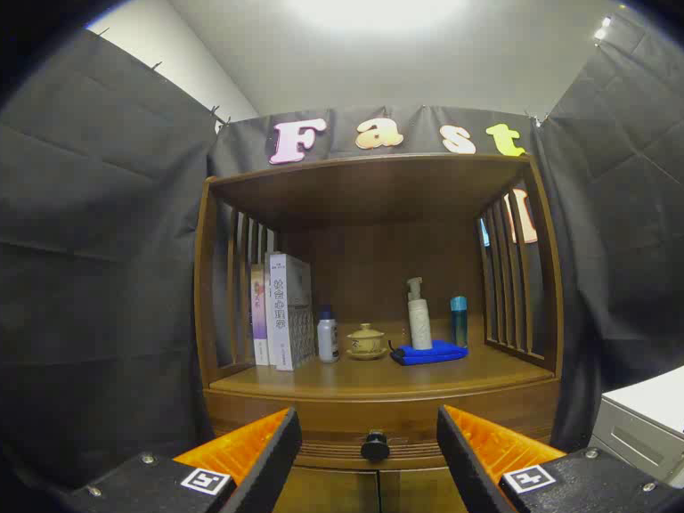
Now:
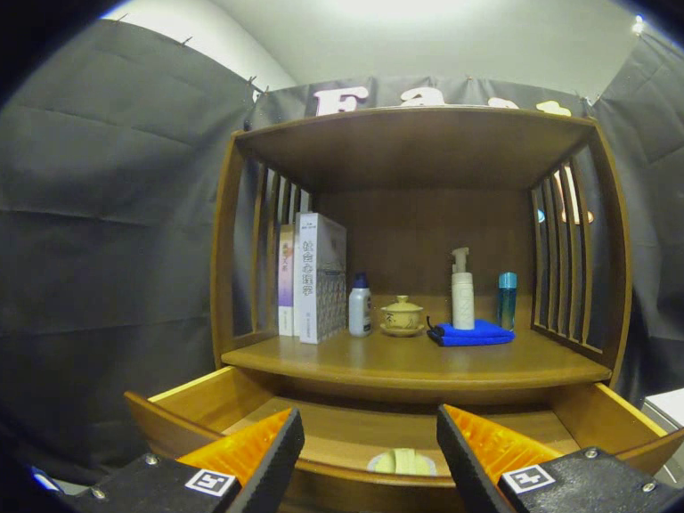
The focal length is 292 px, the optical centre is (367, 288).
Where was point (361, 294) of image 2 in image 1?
[328, 324]
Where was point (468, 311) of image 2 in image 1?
[425, 333]
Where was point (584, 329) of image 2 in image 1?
[528, 339]
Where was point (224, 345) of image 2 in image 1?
[212, 375]
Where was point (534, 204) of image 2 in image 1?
[480, 231]
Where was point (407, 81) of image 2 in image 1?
[363, 111]
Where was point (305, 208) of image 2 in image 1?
[272, 247]
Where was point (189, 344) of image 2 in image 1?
[165, 376]
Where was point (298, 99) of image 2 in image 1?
[259, 131]
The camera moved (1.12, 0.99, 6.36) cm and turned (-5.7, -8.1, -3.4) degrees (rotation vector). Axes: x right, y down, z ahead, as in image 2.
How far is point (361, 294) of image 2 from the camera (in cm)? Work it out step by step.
Same point in image 1: (328, 324)
Lens distortion: small
Corrected for the turn = (328, 324) rotated by (5.7, 8.1, 3.4) degrees = (368, 293)
Parallax in x = 368 - 361 = 7 px, too small to triangulate
Estimated depth ≈ 53.8 cm
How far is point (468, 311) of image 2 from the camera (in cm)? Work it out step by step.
Same point in image 1: (425, 333)
Lens distortion: too large to triangulate
Estimated depth ≈ 54.3 cm
